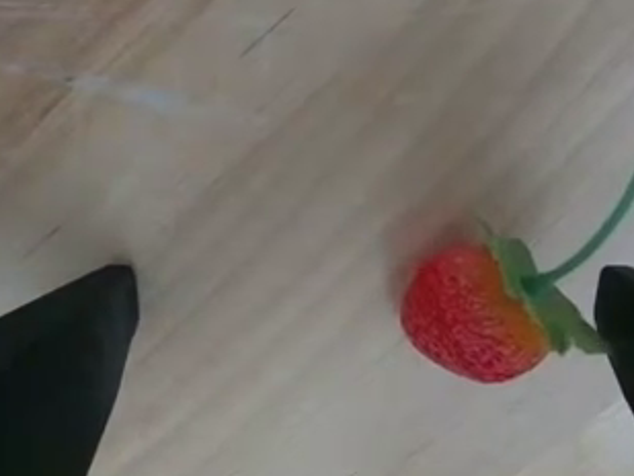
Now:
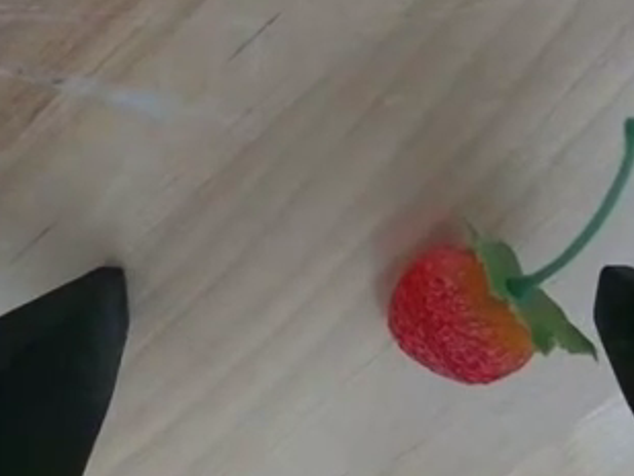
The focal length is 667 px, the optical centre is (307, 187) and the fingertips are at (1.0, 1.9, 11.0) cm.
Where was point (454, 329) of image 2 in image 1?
[468, 327]
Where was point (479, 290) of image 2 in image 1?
[494, 288]
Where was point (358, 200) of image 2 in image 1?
[369, 197]
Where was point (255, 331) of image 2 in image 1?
[265, 329]
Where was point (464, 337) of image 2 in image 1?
[478, 336]
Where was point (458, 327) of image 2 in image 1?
[472, 325]
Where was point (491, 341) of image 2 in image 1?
[506, 340]
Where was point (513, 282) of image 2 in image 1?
[529, 280]
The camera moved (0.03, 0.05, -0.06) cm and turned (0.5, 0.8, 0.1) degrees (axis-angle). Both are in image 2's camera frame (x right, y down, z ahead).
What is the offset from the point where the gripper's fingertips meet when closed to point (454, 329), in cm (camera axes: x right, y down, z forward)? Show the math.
Match in image 1: (468, 327)
Lens distortion: small
Without the rotation = (468, 327) rotated by (-0.5, -0.8, -0.1) degrees = (459, 332)
Disparity in x = 459 − 454 = 5 px, too small to triangulate
Depth by eye ≈ 10.5 cm
Right of the camera = (x − centre x) × depth / focal length = (454 − 307) × 10.5 / 667 = 2.3 cm
Down from the camera = (y − centre y) × depth / focal length = (329 − 187) × 10.5 / 667 = 2.2 cm
Offset = (right, down, depth) − fingertips = (2.3, 2.2, 10.5) − (1.0, 1.9, 11.0) = (1.3, 0.3, -0.5) cm
Would the fingertips close on that exact spot? yes
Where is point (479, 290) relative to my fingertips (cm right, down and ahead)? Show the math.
Match in image 1: (494, 288)
Lens distortion: small
Without the rotation = (494, 288) rotated by (-0.5, -0.8, -0.1) degrees = (484, 293)
Disparity in x = 484 − 479 = 5 px, too small to triangulate
Depth by eye ≈ 10.6 cm
Right of the camera = (x − centre x) × depth / focal length = (479 − 307) × 10.6 / 667 = 2.7 cm
Down from the camera = (y − centre y) × depth / focal length = (290 − 187) × 10.6 / 667 = 1.6 cm
Offset = (right, down, depth) − fingertips = (2.7, 1.6, 10.6) − (1.0, 1.9, 11.0) = (1.7, -0.3, -0.4) cm
Would the fingertips close on that exact spot? yes
